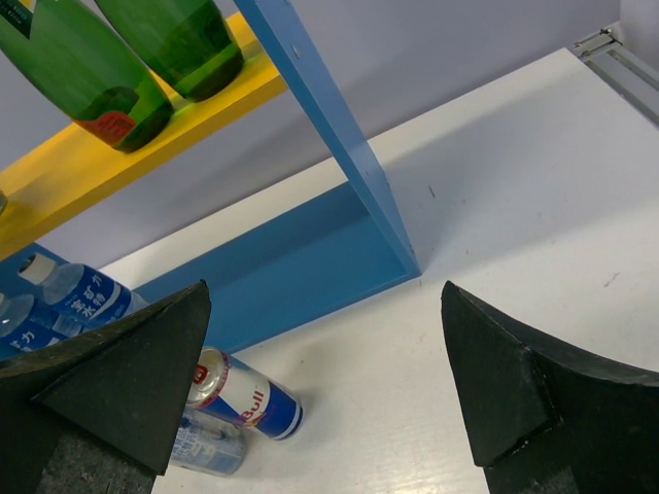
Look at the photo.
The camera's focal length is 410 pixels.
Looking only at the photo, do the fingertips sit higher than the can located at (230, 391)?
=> yes
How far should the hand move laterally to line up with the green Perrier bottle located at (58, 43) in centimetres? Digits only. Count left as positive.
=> +17.5
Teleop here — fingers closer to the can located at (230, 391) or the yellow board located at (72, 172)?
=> can
